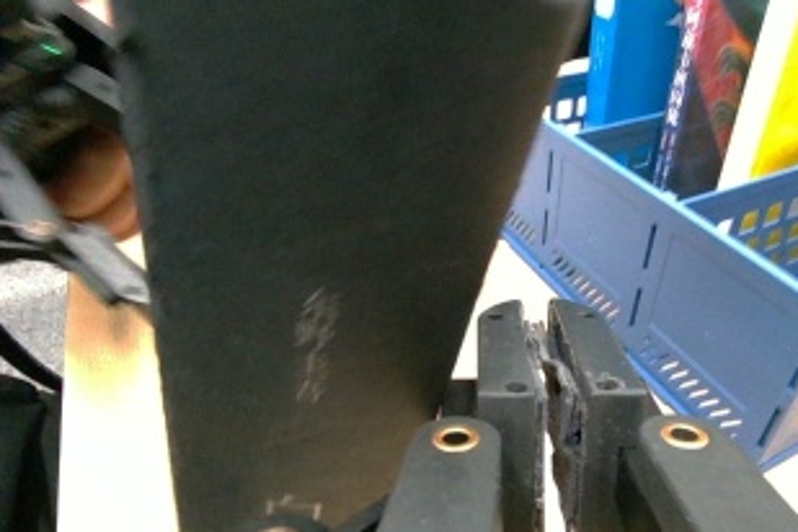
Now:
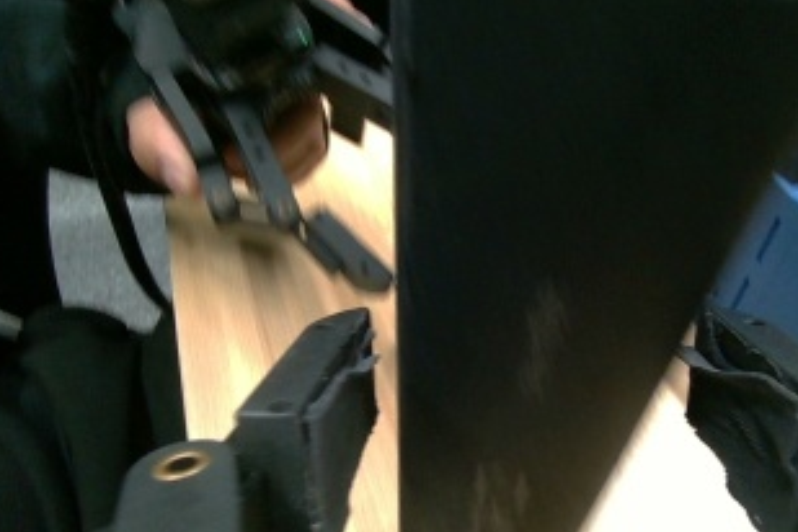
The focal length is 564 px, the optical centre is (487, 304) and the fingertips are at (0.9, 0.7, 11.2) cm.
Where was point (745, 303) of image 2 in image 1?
[641, 311]
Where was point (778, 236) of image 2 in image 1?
[657, 241]
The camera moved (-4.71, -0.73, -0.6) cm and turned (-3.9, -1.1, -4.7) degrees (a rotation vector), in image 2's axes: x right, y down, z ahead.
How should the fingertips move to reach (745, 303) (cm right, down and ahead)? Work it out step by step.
Same point in image 1: (641, 311)
Lens distortion: small
Corrected for the turn = (641, 311) rotated by (3.9, 1.1, 4.7) degrees = (653, 286)
Disparity in x = 653 - 745 = -92 px
Pixels from centre = 653 - 487 = 166 px
Depth = (focal length × move right - pixels from centre × move ahead) / disparity = (564 × (-4.71) - 166 × (-0.6)) / (-92) = (-2656.44 - (-99.6)) / (-92) = -2556.84 / (-92) = 27.8 cm
Right of the camera = (x - centre x) × depth / focal length = (745 - 487) × 27.8 / 564 = 12.7 cm
Down from the camera = (y - centre y) × depth / focal length = (303 - 304) × 27.8 / 564 = 0.0 cm
From the fingertips = (right, down, depth) - fingertips = (12.7, 0.0, 27.8) - (0.9, 0.7, 11.2) = (11.8, -0.7, 16.6) cm
Between the fingers? no
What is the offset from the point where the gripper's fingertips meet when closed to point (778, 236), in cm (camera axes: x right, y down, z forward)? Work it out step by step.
Same point in image 1: (657, 241)
Lens distortion: small
Corrected for the turn = (657, 241) rotated by (3.9, 1.1, 4.7) degrees = (677, 216)
Disparity in x = 677 - 778 = -101 px
Pixels from centre = 677 - 487 = 190 px
Depth = (focal length × move right - pixels from centre × move ahead) / disparity = (564 × (-4.71) - 190 × (-0.6)) / (-101) = (-2656.44 - (-114)) / (-101) = -2542.44 / (-101) = 25.2 cm
Right of the camera = (x - centre x) × depth / focal length = (778 - 487) × 25.2 / 564 = 13.0 cm
Down from the camera = (y - centre y) × depth / focal length = (236 - 304) × 25.2 / 564 = -3.0 cm
From the fingertips = (right, down, depth) - fingertips = (13.0, -3.0, 25.2) - (0.9, 0.7, 11.2) = (12.1, -3.7, 14.0) cm
Between the fingers? no
